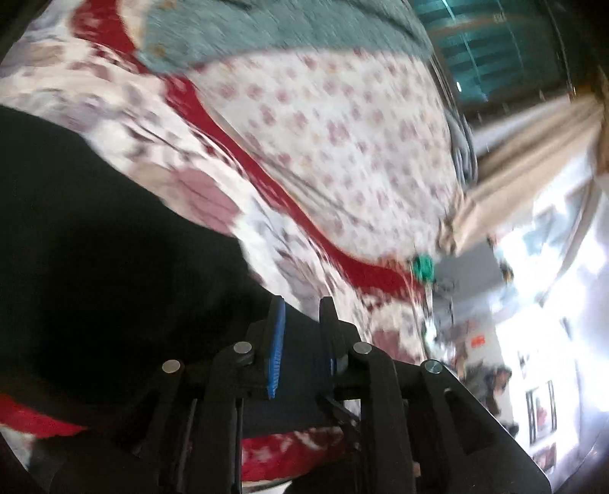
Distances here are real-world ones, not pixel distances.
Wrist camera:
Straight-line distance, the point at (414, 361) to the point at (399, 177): 524 mm.
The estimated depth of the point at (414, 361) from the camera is 494 mm.
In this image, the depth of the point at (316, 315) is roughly 311 mm.
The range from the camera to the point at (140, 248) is 114 mm.
